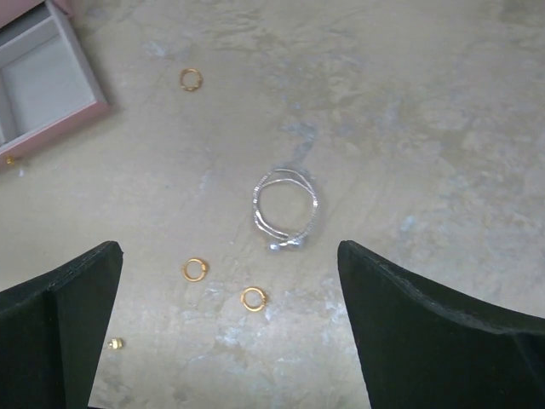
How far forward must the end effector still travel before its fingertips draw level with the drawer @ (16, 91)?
234 millimetres.
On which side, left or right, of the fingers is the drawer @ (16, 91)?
Left.
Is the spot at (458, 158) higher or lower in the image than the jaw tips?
Higher.
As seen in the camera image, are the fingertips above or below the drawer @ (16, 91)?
Below.
